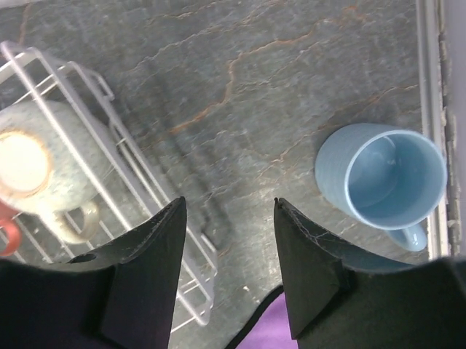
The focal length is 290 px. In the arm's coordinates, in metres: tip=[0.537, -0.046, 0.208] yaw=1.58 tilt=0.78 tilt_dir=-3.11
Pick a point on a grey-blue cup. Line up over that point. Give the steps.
Grey-blue cup: pixel (381, 172)
Going straight down, the gripper lands at: (234, 171)
Error right in the image ≈ 0.172 m
Error up in the image ≈ 0.000 m
Image right, in the arm's axes = (cos(yaw), sin(yaw)) = (cos(1.58), sin(1.58)) = (-0.009, 1.000)
Image up, in the arm's axes = (-sin(yaw), cos(yaw)) = (-1.000, -0.009)
Move = error right × image right + error up × image up = 0.172 × (-0.009, 1.000) + 0.000 × (-1.000, -0.009) = (-0.002, 0.172) m
Target = tip + move = (0.537, -0.046) + (-0.002, 0.172) = (0.535, 0.126) m
Length of the move = √((-0.002)² + 0.172²) = 0.172 m
Lined up to begin with (within 0.02 m)? 0.172 ≥ 0.02, so no
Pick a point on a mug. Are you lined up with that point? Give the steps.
Mug: pixel (44, 183)
Going straight down, the gripper lands at: (234, 171)
Error right in the image ≈ -0.139 m
Error up in the image ≈ 0.004 m
Image right, in the arm's axes = (cos(yaw), sin(yaw)) = (cos(1.58), sin(1.58)) = (-0.009, 1.000)
Image up, in the arm's axes = (-sin(yaw), cos(yaw)) = (-1.000, -0.009)
Move = error right × image right + error up × image up = -0.139 × (-0.009, 1.000) + 0.004 × (-1.000, -0.009) = (-0.003, -0.139) m
Target = tip + move = (0.537, -0.046) + (-0.003, -0.139) = (0.534, -0.185) m
Length of the move = √((-0.003)² + (-0.139)²) = 0.139 m
Lined up (within 0.02 m)? 0.139 ≥ 0.02, so no
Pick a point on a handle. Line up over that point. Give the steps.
Handle: pixel (411, 238)
Going straight down, the gripper lands at: (234, 171)
Error right in the image ≈ 0.170 m
Error up in the image ≈ -0.056 m
Image right, in the arm's axes = (cos(yaw), sin(yaw)) = (cos(1.58), sin(1.58)) = (-0.009, 1.000)
Image up, in the arm's axes = (-sin(yaw), cos(yaw)) = (-1.000, -0.009)
Move = error right × image right + error up × image up = 0.170 × (-0.009, 1.000) + (-0.056) × (-1.000, -0.009) = (0.054, 0.171) m
Target = tip + move = (0.537, -0.046) + (0.054, 0.171) = (0.591, 0.125) m
Length of the move = √(0.054² + 0.171²) = 0.179 m
Lined up to begin with (within 0.02 m)? 0.179 ≥ 0.02, so no
